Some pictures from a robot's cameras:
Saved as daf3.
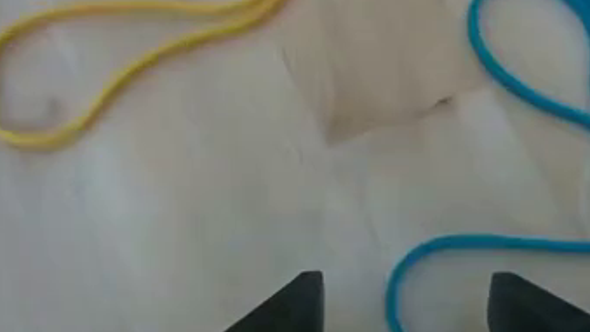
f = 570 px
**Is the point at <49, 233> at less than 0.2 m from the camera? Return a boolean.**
true

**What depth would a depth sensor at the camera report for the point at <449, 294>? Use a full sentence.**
The range from the camera to the point at <449, 294> is 0.118 m.

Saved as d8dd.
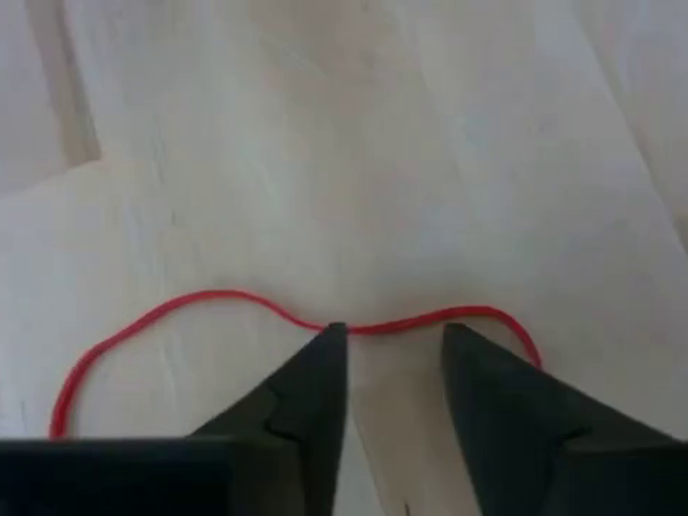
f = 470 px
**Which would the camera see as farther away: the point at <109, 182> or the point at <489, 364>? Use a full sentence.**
Between the point at <109, 182> and the point at <489, 364>, the more distant from the lens is the point at <109, 182>.

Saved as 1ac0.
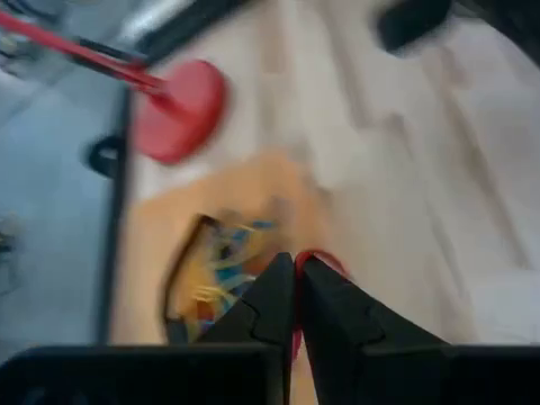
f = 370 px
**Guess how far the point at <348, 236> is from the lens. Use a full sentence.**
Along the camera's viewing axis, the point at <348, 236> is 0.305 m out.

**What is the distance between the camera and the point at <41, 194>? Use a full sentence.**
The distance between the lens and the point at <41, 194> is 2.513 m.

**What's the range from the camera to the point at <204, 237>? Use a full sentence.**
Looking through the camera, the point at <204, 237> is about 0.384 m away.

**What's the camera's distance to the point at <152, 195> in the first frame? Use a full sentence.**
The estimated depth of the point at <152, 195> in the first frame from the camera is 0.127 m.

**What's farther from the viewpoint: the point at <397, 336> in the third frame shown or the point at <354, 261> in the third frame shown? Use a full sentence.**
Measured from the camera, the farther of the point at <397, 336> in the third frame shown and the point at <354, 261> in the third frame shown is the point at <354, 261> in the third frame shown.

